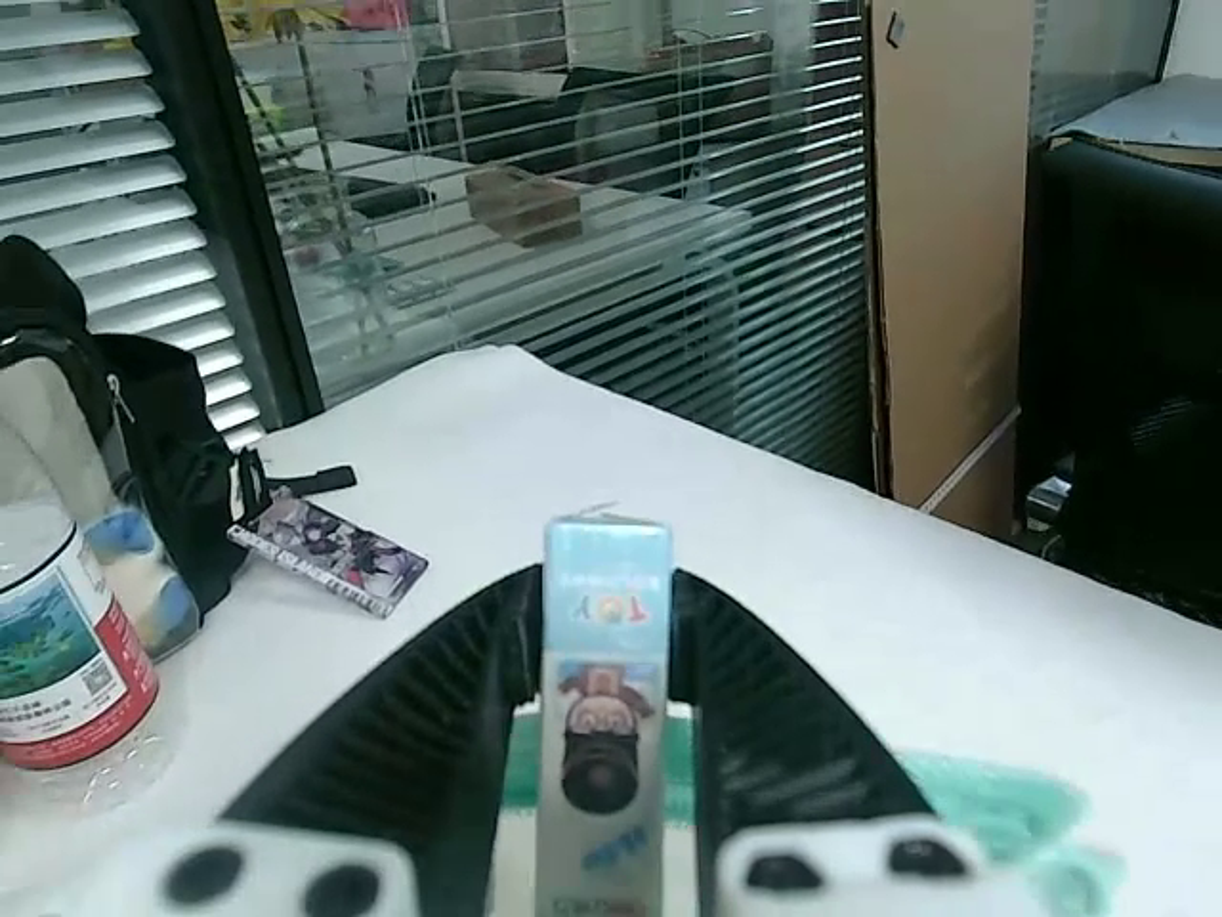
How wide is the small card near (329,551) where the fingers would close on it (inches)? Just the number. 1.5
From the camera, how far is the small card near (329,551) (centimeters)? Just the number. 45.3
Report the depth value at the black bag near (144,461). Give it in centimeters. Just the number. 41.0
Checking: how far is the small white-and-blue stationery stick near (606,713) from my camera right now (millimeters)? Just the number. 128
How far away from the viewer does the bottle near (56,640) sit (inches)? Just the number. 12.7
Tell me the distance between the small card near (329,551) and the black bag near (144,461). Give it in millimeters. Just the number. 97
